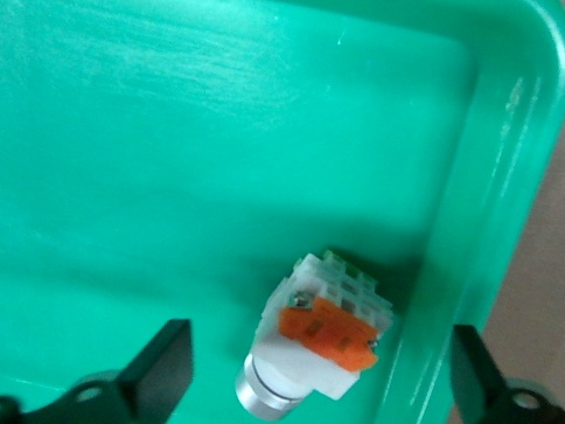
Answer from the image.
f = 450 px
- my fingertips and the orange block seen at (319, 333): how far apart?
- It measures 2.0cm.
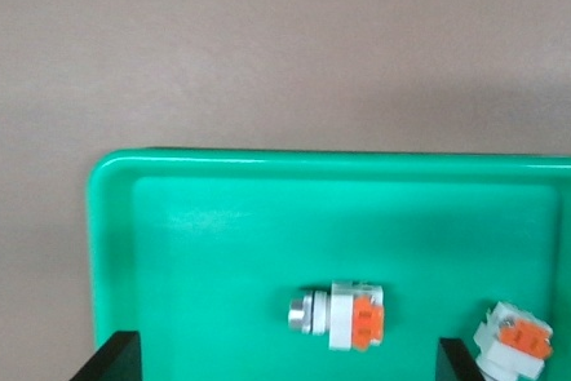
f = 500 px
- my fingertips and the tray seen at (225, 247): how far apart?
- It measures 19.4cm.
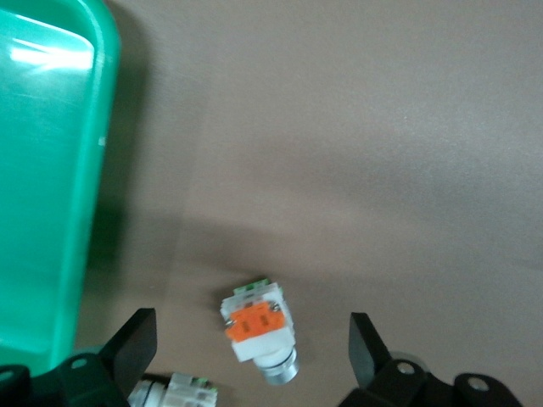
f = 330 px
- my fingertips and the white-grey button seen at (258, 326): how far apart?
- It measures 3.0cm.
